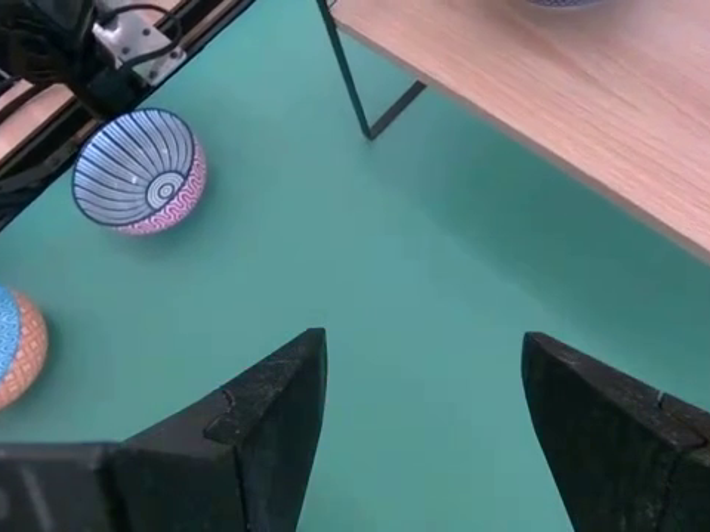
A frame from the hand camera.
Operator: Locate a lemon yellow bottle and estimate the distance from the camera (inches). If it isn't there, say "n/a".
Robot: n/a
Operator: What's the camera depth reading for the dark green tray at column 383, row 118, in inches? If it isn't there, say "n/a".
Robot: n/a
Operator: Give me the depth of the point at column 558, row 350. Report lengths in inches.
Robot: 3.5in.
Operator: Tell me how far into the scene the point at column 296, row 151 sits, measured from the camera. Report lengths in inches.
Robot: 18.9in.
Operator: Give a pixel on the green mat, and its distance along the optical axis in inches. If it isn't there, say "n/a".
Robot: column 420, row 296, 15.7in
